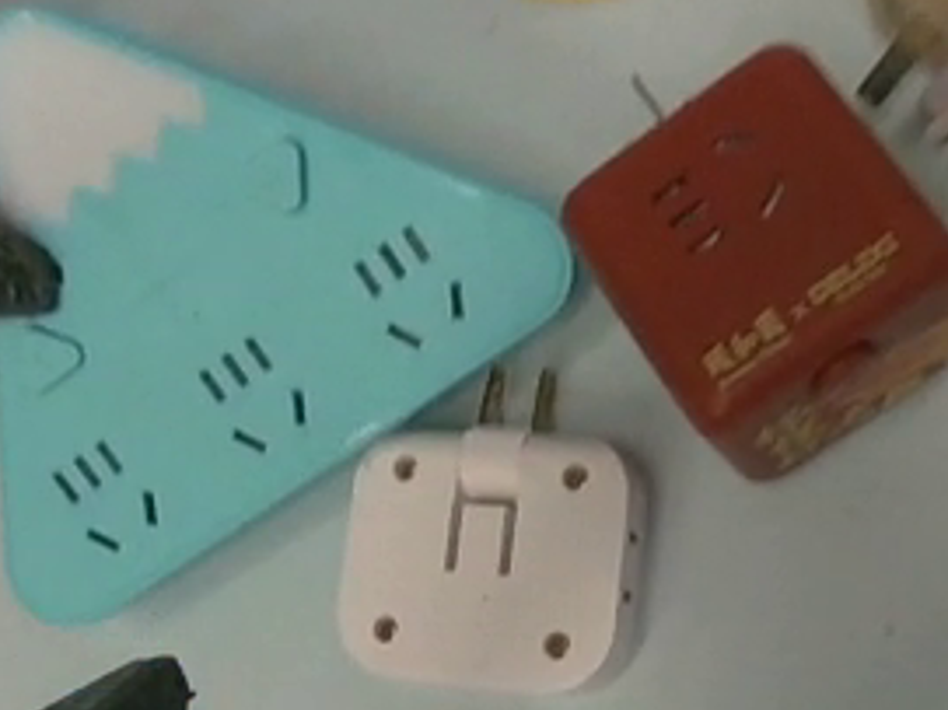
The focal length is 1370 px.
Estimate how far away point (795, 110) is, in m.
0.248
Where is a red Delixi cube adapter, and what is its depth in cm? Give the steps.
Pixel: (760, 243)
Edge pixels: (649, 355), (899, 176)
Span in pixels = √((899 − 649)² + (355 − 176)²) = 307 px
Physical span ≈ 5.4 cm
Depth = focal length × physical span ÷ span in pixels = 1370 × 5.4 ÷ 307 = 24.1 cm
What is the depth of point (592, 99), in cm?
32.2
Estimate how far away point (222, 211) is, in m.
0.299
